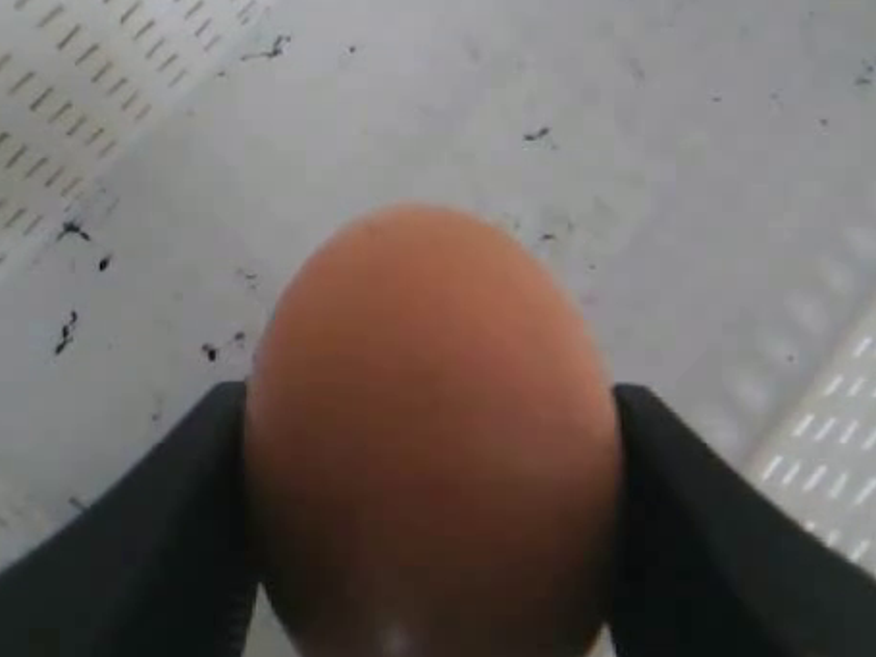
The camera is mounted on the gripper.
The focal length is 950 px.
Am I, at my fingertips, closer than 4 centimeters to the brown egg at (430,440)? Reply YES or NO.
YES
